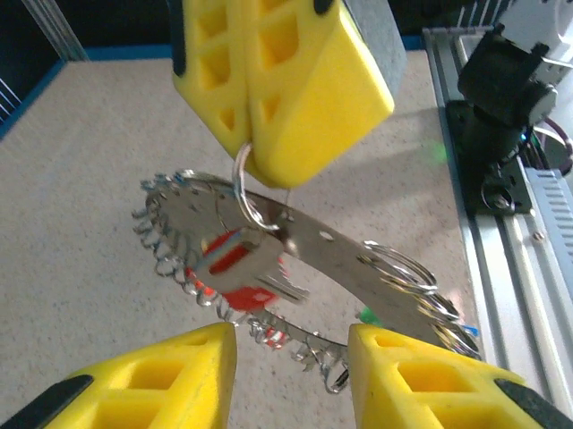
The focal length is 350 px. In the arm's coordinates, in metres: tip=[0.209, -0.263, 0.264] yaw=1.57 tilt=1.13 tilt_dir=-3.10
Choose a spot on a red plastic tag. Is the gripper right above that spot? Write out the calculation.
Red plastic tag: at (249, 298)
Where the gripper would land: below the picture
Offset right in the picture ≈ -0.016 m
Offset up in the picture ≈ 0.019 m
Picture right, in the arm's axes = (cos(yaw), sin(yaw)) = (cos(1.57), sin(1.57)) = (0.001, 1.000)
Picture up, in the arm's axes = (-sin(yaw), cos(yaw)) = (-1.000, 0.001)
Move = offset right · picture right + offset up · picture up = -0.016 · (0.001, 1.000) + 0.019 · (-1.000, 0.001) = (-0.019, -0.016) m
New position = tip + move = (0.209, -0.263) + (-0.019, -0.016) = (0.190, -0.279) m
Distance to move = √((-0.019)² + (-0.016)²) = 0.025 m
Lined up (within 0.02 m)? 0.025 ≥ 0.02, so no
